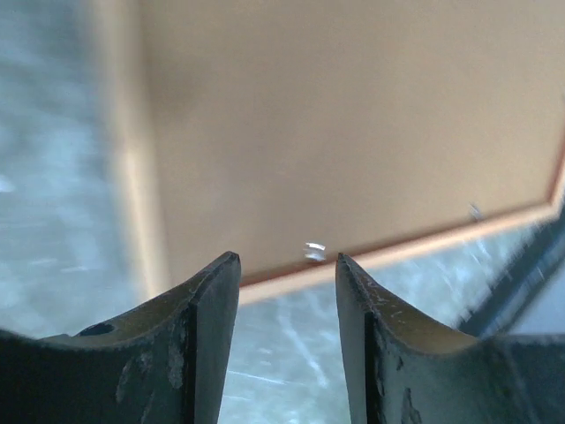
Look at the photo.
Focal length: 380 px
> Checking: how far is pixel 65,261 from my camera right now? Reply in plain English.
Pixel 65,261 sits 8.8in from the camera.
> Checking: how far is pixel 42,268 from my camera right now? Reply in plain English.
Pixel 42,268 sits 8.6in from the camera.
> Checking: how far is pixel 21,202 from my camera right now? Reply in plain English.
Pixel 21,202 sits 8.0in from the camera.
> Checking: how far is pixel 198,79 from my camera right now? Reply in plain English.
Pixel 198,79 sits 8.1in from the camera.
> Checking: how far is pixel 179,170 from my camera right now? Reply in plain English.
Pixel 179,170 sits 8.9in from the camera.
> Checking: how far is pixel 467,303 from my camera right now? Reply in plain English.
Pixel 467,303 sits 16.9in from the camera.
